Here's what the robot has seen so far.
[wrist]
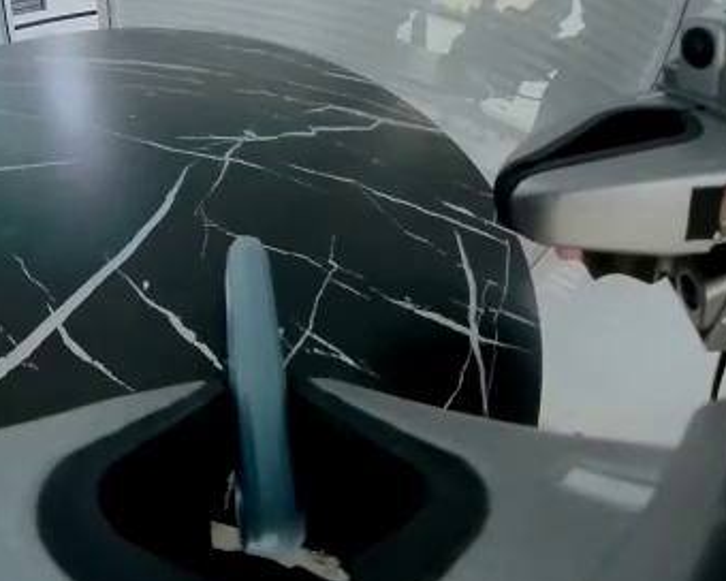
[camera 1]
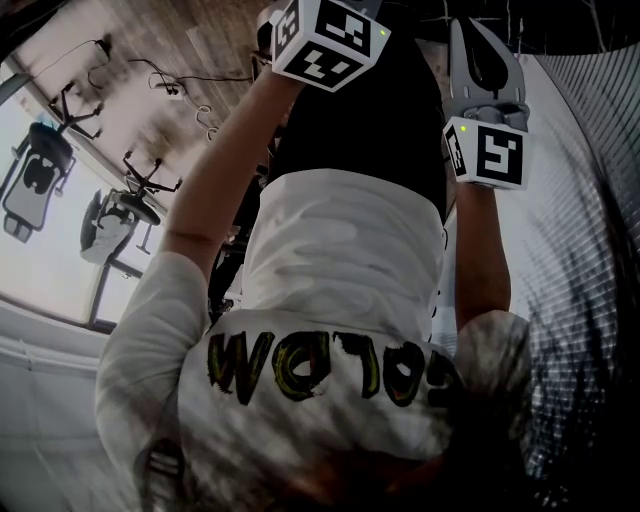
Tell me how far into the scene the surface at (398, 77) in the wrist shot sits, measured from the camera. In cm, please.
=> approx. 45.4 cm
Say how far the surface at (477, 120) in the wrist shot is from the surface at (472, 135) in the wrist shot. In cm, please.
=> approx. 2.5 cm
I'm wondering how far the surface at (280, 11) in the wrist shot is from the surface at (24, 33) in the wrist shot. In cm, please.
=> approx. 183.3 cm
